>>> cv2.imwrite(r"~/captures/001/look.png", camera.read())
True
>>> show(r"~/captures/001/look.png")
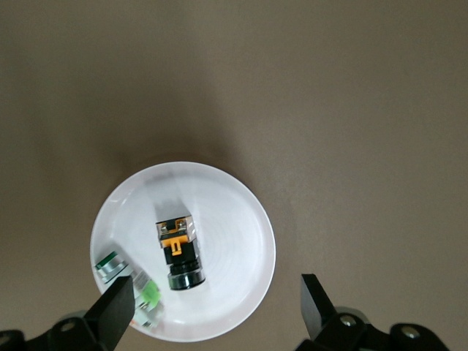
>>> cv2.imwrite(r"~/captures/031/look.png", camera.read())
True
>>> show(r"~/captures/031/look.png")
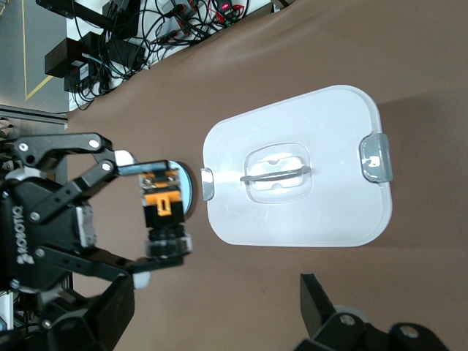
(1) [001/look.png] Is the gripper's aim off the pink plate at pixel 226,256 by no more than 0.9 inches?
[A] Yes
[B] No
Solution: [B] No
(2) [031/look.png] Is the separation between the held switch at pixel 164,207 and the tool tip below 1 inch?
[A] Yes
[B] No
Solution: [B] No
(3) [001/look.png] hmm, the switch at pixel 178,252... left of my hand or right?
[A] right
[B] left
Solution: [B] left
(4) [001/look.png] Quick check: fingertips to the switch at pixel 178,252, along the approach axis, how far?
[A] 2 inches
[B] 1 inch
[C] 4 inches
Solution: [C] 4 inches
